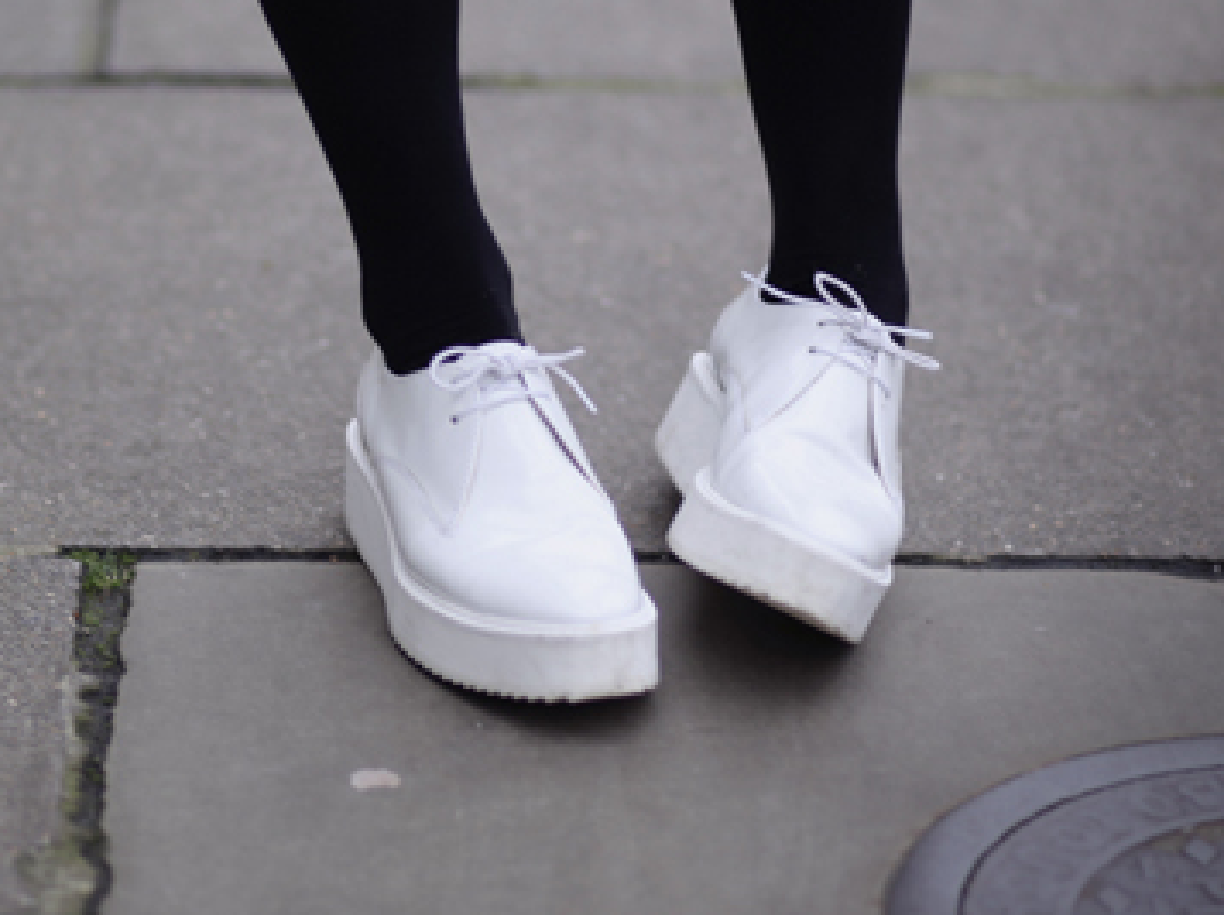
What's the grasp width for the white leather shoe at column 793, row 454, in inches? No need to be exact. 4 in
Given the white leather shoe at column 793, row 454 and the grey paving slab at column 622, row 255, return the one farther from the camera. The grey paving slab
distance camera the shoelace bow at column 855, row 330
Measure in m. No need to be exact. 1.27 m
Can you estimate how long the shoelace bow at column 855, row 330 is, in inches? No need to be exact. 4 in
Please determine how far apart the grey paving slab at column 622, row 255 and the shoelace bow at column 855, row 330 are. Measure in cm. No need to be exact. 22 cm
